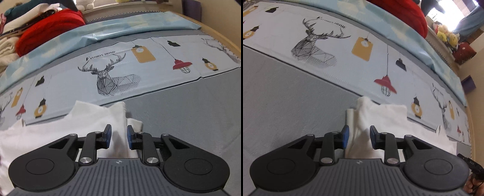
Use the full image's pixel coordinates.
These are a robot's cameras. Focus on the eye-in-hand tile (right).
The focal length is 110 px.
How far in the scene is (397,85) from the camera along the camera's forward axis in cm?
33.8

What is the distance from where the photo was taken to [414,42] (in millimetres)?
564

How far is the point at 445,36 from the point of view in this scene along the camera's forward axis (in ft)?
2.938

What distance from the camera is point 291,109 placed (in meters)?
0.173

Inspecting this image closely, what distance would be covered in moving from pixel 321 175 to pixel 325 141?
3.7 centimetres

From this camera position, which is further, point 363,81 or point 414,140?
point 363,81

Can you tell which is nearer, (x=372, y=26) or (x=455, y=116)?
(x=372, y=26)

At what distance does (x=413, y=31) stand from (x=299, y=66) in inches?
27.32

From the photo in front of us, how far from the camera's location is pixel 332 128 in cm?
19.6

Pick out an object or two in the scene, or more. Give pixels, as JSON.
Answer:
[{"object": "white garment", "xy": [387, 120]}]

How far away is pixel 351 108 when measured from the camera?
231 millimetres

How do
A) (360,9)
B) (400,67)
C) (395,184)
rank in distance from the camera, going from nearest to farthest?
1. (395,184)
2. (400,67)
3. (360,9)

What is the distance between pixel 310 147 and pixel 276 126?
0.424ft

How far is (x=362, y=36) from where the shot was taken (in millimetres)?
376

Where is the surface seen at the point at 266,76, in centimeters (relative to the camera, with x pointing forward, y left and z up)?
(16.7, 19.5, 5.0)

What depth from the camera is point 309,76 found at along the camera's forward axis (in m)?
0.215

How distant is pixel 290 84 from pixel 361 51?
0.763ft

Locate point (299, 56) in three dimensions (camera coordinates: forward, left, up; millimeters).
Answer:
(222, 146, 104)
